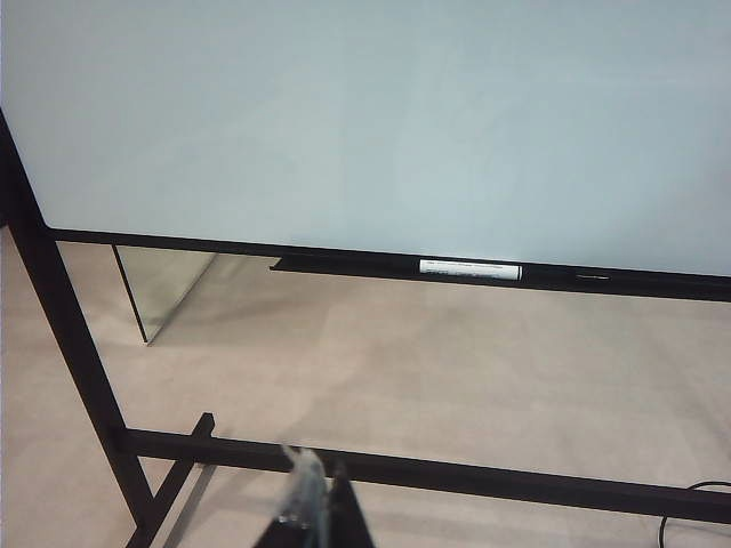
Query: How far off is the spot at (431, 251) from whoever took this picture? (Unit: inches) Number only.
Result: 22.4
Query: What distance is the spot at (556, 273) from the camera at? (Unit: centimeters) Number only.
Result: 54.6
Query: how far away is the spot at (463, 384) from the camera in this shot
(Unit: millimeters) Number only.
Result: 1373
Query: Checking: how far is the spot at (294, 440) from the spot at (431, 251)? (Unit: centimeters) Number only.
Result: 82.2
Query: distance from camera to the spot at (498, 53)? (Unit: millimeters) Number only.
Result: 455
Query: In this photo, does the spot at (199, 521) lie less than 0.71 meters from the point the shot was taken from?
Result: No
